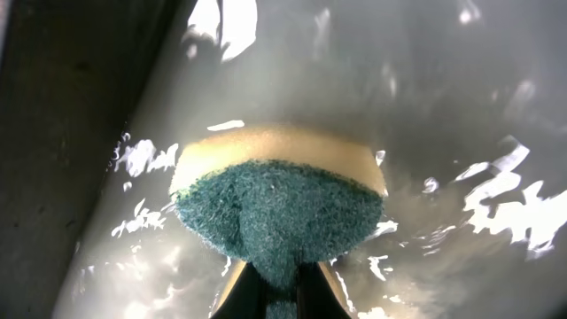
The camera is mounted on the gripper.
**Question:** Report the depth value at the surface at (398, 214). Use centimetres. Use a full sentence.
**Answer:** The camera is separated from the surface at (398, 214) by 9.9 centimetres.

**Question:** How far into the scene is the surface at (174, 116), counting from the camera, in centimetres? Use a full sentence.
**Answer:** In this image, the depth of the surface at (174, 116) is roughly 8.9 centimetres.

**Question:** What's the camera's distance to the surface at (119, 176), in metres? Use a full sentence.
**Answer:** The range from the camera to the surface at (119, 176) is 0.097 metres.

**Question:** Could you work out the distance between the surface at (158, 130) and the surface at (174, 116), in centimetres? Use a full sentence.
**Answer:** Measured in 3D, the distance from the surface at (158, 130) to the surface at (174, 116) is 0.7 centimetres.

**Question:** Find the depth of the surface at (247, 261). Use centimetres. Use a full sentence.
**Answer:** The surface at (247, 261) appears at a camera distance of 7.7 centimetres.

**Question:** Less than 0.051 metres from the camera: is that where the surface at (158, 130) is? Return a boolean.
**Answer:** false

